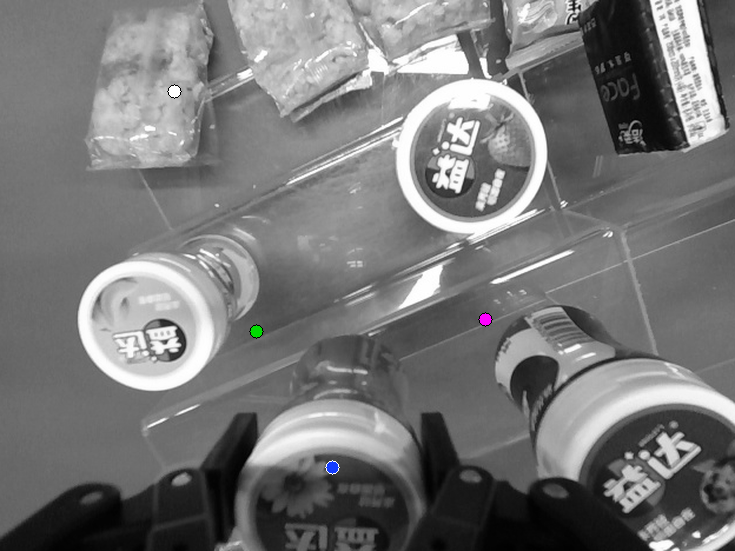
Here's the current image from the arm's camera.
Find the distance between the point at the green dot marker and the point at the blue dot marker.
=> They're about 0.252 metres apart.
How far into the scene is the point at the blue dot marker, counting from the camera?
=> Roughly 0.118 metres from the viewpoint.
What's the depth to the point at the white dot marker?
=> About 0.277 metres.
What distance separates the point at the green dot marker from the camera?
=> Estimated at 0.358 metres.
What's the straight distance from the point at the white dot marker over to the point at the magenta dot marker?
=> The distance is about 0.267 metres.
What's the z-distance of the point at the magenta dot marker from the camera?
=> I'd say 0.350 metres.
